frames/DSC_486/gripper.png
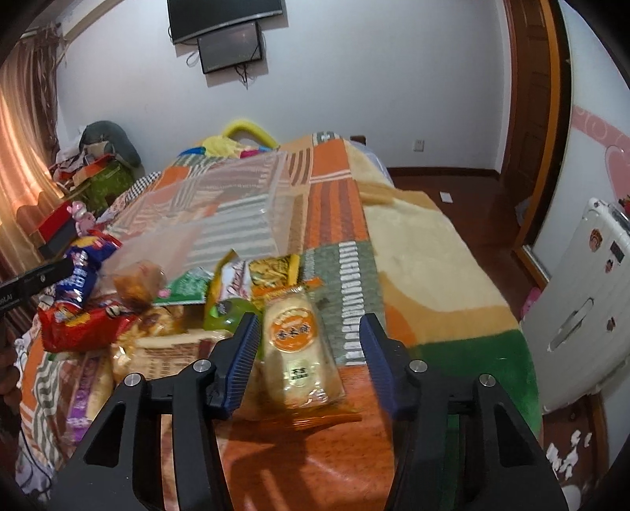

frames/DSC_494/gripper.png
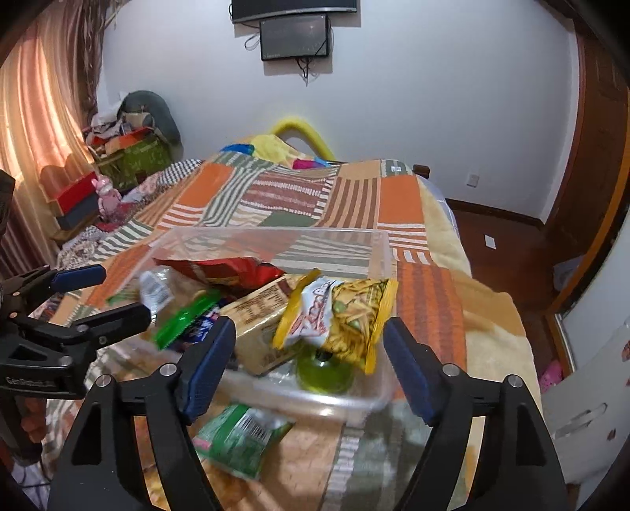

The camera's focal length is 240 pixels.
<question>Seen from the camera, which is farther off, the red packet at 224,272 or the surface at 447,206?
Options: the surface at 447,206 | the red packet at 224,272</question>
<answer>the surface at 447,206</answer>
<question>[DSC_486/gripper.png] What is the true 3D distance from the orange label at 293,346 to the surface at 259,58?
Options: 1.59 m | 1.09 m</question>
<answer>1.59 m</answer>
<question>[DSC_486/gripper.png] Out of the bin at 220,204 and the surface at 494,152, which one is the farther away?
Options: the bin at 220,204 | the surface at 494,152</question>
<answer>the surface at 494,152</answer>
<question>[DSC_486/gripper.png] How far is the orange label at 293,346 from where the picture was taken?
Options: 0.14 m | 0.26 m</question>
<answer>0.14 m</answer>
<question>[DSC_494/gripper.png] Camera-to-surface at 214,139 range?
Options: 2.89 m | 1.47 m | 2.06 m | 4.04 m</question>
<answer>1.47 m</answer>
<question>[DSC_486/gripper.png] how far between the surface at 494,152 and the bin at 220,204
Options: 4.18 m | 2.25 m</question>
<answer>2.25 m</answer>
